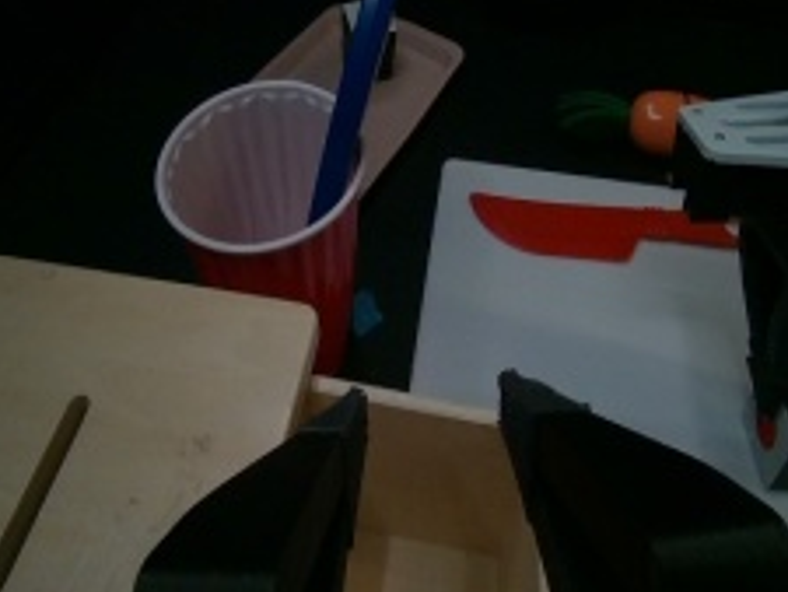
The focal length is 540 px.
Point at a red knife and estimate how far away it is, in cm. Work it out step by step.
Location: (597, 222)
Edges: (599, 261), (603, 209)
Size in pixels = √((603 − 599)² + (261 − 209)²) = 52 px
Real size ≈ 3.5 cm
Depth = focal length × real size / size in pixels = 540 × 3.5 / 52 = 36.3 cm
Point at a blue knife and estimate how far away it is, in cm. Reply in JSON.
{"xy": [369, 75], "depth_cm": 22.0}
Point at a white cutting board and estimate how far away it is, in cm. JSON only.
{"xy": [628, 338], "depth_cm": 31.6}
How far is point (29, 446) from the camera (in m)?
0.167
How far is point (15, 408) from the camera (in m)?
0.173
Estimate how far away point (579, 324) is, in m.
0.321
